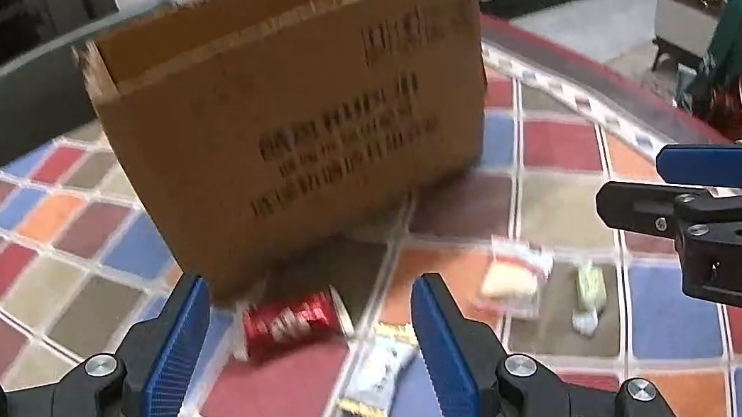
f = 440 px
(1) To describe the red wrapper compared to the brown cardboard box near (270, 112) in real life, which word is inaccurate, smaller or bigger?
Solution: bigger
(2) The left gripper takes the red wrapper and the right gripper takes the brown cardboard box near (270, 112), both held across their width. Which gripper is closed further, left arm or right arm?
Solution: left arm
